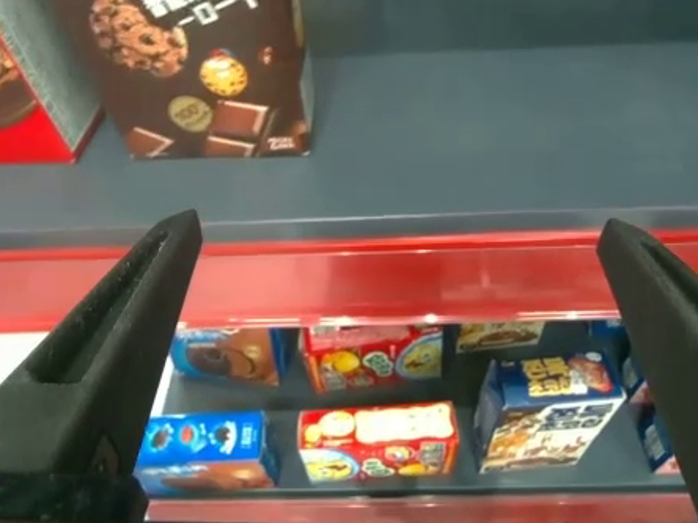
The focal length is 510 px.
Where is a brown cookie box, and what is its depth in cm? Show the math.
Pixel: (189, 38)
Edge pixels: (87, 65), (305, 65)
Size in the image = 305 − 87 = 218 px
Real size ≈ 8.7 cm
Depth = focal length × real size / size in the image = 510 × 8.7 / 218 = 20.4 cm
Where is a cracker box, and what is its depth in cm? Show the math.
Pixel: (363, 443)
Edge pixels: (299, 447), (457, 437)
Size in the image = √((457 − 299)² + (447 − 437)²) = 158 px
Real size ≈ 14.0 cm
Depth = focal length × real size / size in the image = 510 × 14.0 / 158 = 45.2 cm
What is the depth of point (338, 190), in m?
0.220
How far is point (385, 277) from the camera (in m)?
0.213
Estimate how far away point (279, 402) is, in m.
0.555
